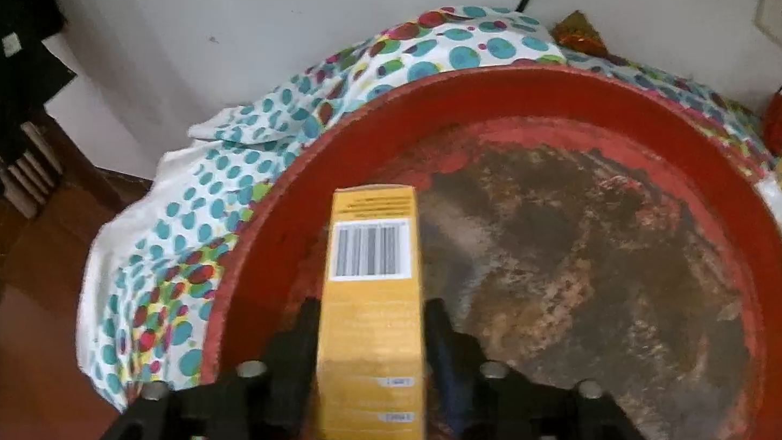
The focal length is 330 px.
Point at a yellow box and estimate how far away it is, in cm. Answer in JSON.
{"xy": [370, 375], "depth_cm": 8.2}
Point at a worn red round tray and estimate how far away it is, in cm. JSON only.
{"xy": [591, 236], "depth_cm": 14.8}
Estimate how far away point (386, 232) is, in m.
0.11
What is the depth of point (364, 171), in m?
0.18
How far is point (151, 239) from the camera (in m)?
0.37
